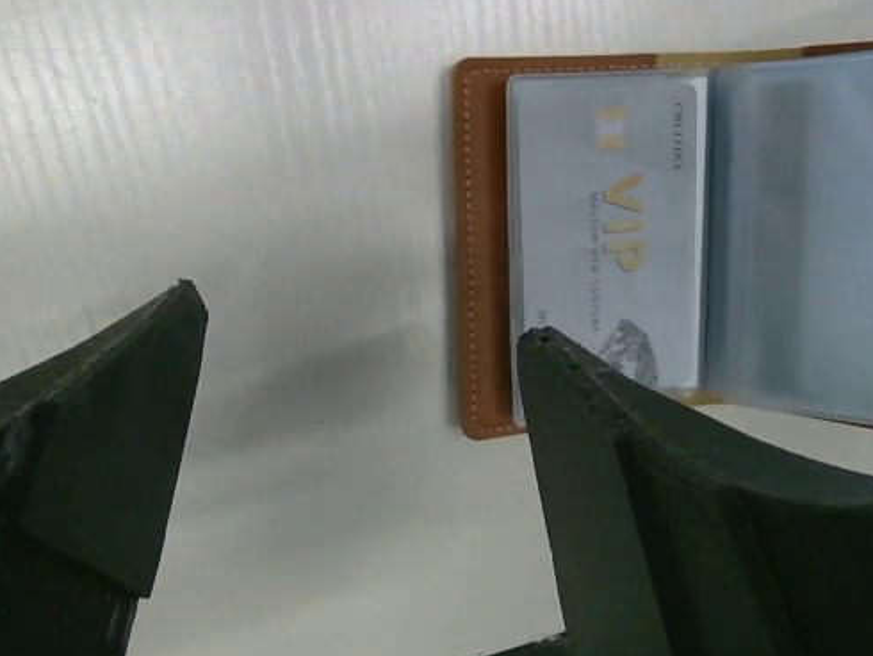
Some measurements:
Query: Trimming the image upward from its lower edge, which of the pale blue credit card at (604, 145) or the wallet at (481, 327) is the last to be trimmed off?
Result: the pale blue credit card
Query: If the photo is cropped starting at the lower edge, would the wallet at (481, 327) be removed before the pale blue credit card at (604, 145)?
Result: yes
